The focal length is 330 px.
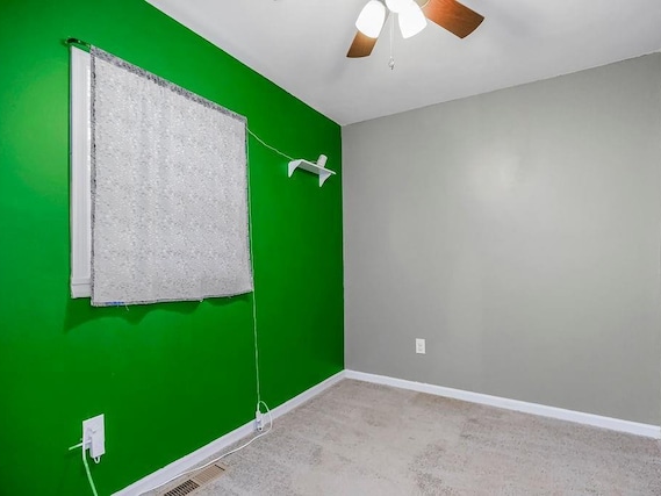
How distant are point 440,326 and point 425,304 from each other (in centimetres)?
21

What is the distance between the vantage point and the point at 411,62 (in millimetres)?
2120

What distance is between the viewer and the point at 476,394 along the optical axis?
251 cm

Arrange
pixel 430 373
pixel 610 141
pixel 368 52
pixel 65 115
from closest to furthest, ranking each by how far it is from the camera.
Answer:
pixel 65 115, pixel 368 52, pixel 610 141, pixel 430 373

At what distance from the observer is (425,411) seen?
236 centimetres

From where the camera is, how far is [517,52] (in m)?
2.01

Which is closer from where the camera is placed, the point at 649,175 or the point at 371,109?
the point at 649,175

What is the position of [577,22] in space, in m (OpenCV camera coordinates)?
(1.33, -1.21, 1.74)

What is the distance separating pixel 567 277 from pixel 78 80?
289 centimetres

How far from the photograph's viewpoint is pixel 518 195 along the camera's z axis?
2375mm

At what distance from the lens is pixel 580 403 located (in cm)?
216

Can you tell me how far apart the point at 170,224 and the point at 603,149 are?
2666 mm

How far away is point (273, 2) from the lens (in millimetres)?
1643

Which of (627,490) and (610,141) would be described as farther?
(610,141)

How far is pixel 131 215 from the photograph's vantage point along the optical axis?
60.0 inches

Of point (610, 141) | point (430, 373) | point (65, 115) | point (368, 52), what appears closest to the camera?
point (65, 115)

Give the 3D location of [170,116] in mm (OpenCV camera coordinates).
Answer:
(-797, -655, 1694)

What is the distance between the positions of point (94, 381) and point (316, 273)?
1.65m

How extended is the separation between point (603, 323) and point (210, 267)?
2477mm

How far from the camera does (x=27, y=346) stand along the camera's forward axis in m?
1.26

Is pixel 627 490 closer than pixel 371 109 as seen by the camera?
Yes

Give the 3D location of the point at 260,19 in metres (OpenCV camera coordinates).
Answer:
(-0.36, -1.20, 1.76)

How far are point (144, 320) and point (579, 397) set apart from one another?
106 inches
